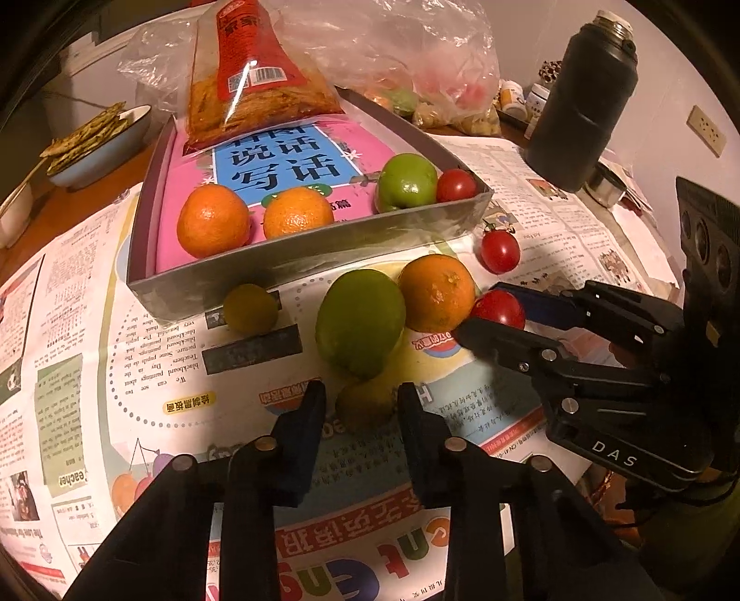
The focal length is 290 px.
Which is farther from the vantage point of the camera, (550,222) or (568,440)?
(550,222)

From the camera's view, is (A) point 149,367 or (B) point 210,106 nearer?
(A) point 149,367

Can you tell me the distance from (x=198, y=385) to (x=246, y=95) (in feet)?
0.88

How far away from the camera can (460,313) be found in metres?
0.13

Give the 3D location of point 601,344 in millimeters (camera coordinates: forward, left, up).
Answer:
(164, -184, -22)

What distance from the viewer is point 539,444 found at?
0.405 feet

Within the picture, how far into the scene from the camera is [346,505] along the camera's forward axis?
10.2 cm

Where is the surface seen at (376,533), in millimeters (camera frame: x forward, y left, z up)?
(96, -5, -93)

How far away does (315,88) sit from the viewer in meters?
0.24

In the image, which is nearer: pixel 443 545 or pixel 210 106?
pixel 443 545

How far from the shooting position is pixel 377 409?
11.0cm

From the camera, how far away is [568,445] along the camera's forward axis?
7.6 cm

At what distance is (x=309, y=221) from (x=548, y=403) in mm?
137

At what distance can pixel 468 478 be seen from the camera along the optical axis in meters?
0.06

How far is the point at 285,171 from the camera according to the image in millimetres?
202

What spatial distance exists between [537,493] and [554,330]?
5.78 inches

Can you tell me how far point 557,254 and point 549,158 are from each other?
181 millimetres
